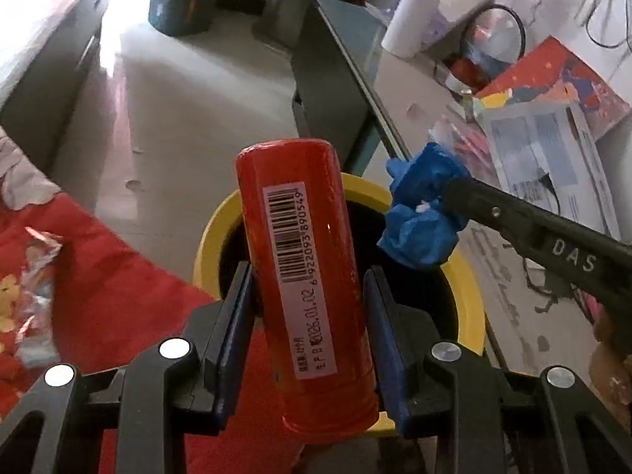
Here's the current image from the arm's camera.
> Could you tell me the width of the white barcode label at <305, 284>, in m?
roughly 0.012 meters
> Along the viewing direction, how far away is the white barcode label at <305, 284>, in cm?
About 10.6 centimeters.
